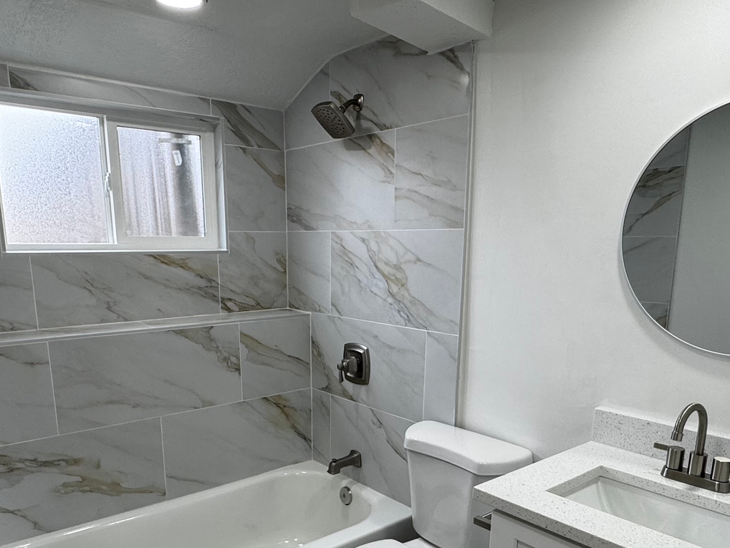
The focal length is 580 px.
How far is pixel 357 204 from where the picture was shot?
8.15ft

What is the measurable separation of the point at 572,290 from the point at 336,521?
1499 mm

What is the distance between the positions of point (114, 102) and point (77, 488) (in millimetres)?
1527

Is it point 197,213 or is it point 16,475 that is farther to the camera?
point 197,213

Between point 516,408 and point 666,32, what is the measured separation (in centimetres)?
115

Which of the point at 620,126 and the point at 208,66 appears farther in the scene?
the point at 208,66

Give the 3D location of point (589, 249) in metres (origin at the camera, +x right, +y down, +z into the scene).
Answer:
(0.67, -0.05, 1.79)

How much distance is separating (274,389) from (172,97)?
132 cm

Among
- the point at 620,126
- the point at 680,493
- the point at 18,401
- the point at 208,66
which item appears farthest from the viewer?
the point at 208,66

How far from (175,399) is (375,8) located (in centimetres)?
164

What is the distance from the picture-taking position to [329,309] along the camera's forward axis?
2670mm

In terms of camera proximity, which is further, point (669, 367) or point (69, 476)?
point (69, 476)

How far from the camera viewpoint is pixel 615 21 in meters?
1.76

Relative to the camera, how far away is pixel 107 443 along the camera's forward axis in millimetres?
2231

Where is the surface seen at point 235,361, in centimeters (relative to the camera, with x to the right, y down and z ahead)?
(-59, 41, 258)

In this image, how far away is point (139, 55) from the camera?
7.54 ft

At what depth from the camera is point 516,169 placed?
6.45 feet

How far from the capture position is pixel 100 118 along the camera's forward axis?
249 cm

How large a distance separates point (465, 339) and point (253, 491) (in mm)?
1254

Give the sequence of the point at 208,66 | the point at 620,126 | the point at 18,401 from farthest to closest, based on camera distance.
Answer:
the point at 208,66
the point at 18,401
the point at 620,126

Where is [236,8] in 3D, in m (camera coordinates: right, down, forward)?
(-0.42, -0.83, 2.06)

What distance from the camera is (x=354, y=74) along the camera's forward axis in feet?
8.13

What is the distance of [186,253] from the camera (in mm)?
2564
